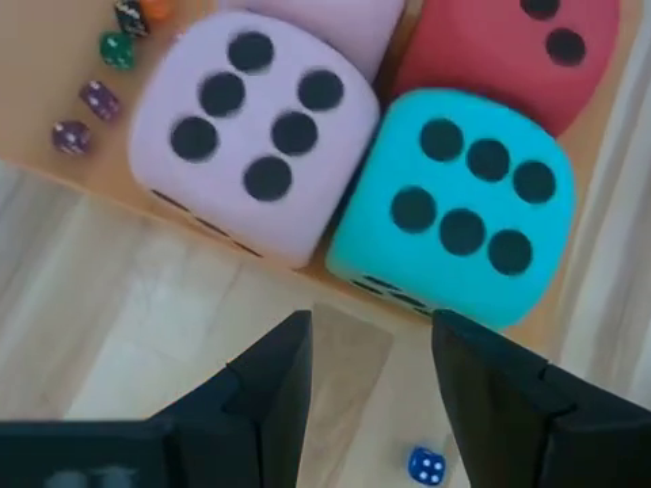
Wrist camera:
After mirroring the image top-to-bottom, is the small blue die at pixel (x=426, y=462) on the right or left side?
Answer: right
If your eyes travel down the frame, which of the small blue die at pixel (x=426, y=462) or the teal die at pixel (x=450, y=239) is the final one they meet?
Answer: the small blue die
